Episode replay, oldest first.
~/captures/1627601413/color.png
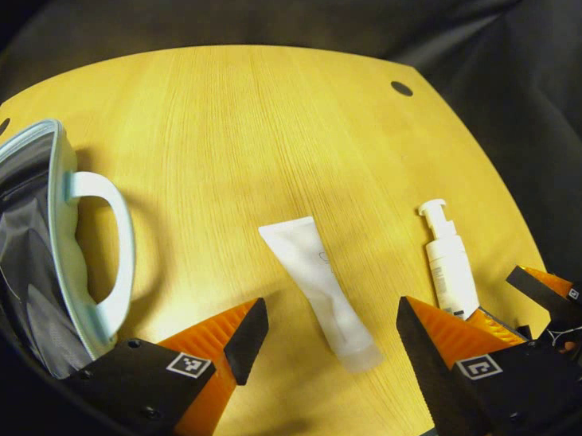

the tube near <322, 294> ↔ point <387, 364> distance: 11.5 cm
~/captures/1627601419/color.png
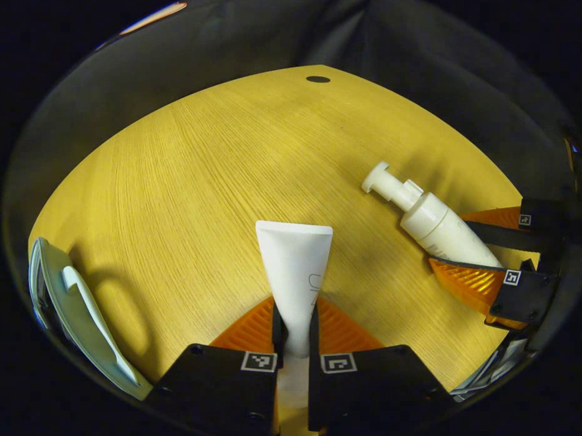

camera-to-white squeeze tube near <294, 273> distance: 12.1 cm
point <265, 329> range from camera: 9.8 cm
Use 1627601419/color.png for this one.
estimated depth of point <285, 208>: 19.4 cm
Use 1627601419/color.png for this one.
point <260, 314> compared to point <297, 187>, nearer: point <260, 314>
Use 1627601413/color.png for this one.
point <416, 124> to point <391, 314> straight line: 37.8 cm
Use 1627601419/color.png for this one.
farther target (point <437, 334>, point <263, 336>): point <437, 334>
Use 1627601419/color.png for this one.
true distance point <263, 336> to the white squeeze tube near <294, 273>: 4.9 cm
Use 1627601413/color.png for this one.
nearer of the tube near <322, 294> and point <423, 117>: the tube near <322, 294>
